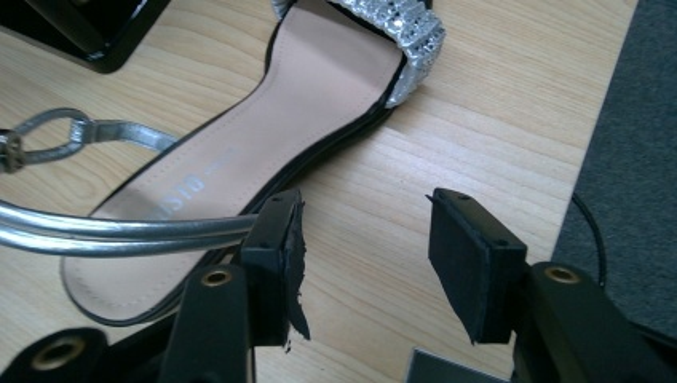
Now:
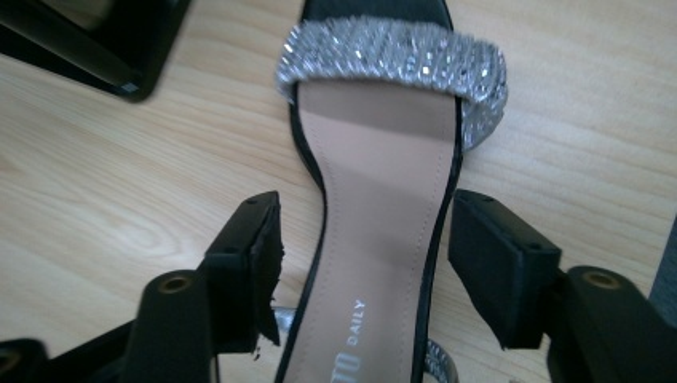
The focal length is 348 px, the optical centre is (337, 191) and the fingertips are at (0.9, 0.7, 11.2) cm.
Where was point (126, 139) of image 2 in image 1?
[88, 102]
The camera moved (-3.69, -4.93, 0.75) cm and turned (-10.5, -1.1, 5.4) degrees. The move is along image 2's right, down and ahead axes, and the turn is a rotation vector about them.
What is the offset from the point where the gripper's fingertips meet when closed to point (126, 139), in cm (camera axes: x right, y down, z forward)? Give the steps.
Match in image 1: (88, 102)
Lens distortion: small
With the camera's turn undone = (88, 102) rotated by (10.5, 1.1, -5.4) degrees = (73, 57)
Shift in y = 57 - 139 = -82 px
Pixels from centre = 57 - 191 = -134 px
Depth = (focal length * move down - pixels from centre * move ahead) / shift = (348 * (-4.93) - (-134) * 0.75) / (-82) = (-1715.64 - (-100.5)) / (-82) = -1615.14 / (-82) = 19.7 cm
Right of the camera = (x - centre x) * depth / focal length = (126 - 337) * 19.7 / 348 = -11.9 cm
Down from the camera = (y - centre y) * depth / focal length = (139 - 191) * 19.7 / 348 = -2.9 cm
Offset = (right, down, depth) - fingertips = (-11.9, -2.9, 19.7) - (0.9, 0.7, 11.2) = (-12.8, -3.6, 8.5) cm
If I closed now, would that point be between the fingertips? no
